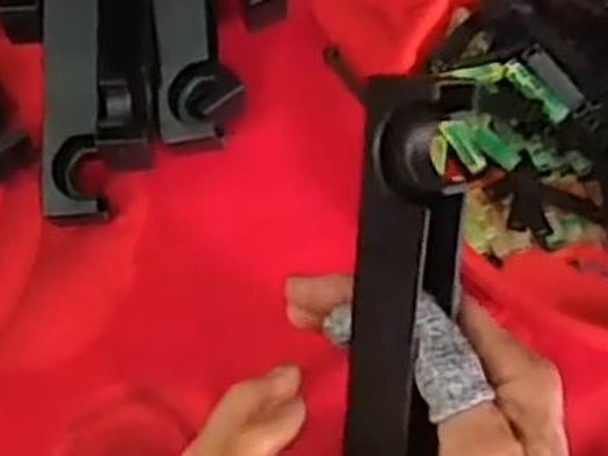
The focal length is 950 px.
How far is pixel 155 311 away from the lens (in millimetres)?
463

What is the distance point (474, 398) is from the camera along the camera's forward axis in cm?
32.0

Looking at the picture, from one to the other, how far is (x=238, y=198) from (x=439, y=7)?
0.16m

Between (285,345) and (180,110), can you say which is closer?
(285,345)

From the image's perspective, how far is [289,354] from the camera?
1.458 feet

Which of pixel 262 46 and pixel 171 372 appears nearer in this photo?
pixel 171 372

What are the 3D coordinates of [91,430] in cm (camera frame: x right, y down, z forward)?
(-9.8, 9.3, 43.0)

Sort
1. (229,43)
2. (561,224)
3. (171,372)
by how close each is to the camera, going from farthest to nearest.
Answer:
(229,43), (561,224), (171,372)

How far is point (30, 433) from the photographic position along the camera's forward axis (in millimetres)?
430

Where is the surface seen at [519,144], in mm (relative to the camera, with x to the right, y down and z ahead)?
(110, -42, 499)

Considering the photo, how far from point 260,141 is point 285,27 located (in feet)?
0.29

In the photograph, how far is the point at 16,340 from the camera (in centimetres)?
45.7

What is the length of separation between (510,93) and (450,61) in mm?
36

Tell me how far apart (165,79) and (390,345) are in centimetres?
22.0

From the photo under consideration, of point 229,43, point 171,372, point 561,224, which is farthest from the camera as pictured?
point 229,43

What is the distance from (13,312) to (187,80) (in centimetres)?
14.8

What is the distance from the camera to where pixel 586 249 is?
1.614 ft

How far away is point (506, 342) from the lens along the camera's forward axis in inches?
13.47

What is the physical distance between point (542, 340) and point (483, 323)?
0.13 metres

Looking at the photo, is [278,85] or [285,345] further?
[278,85]

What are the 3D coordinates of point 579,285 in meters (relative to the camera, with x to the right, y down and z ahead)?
(0.137, 0.029, 0.482)

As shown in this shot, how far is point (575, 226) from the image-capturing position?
1.623 ft

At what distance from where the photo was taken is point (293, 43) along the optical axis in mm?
555
